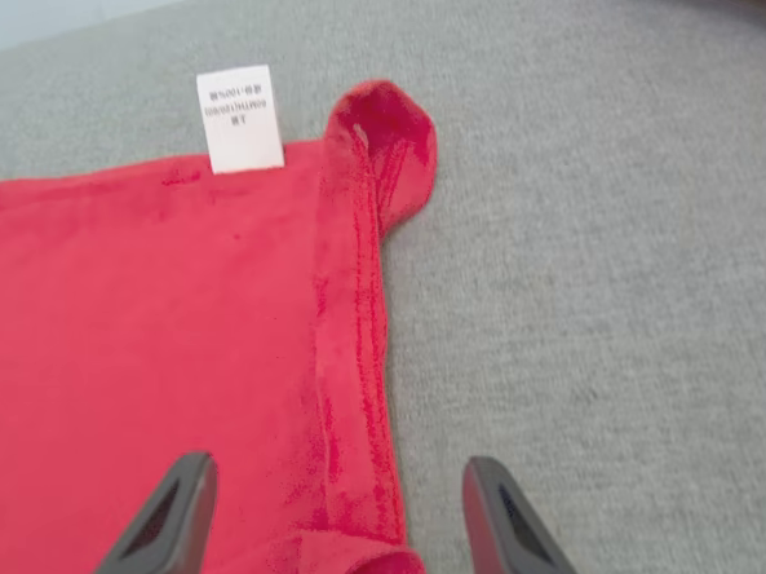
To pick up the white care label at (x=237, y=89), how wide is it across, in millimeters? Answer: 26mm.
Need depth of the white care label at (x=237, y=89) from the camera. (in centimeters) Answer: 22.2cm.
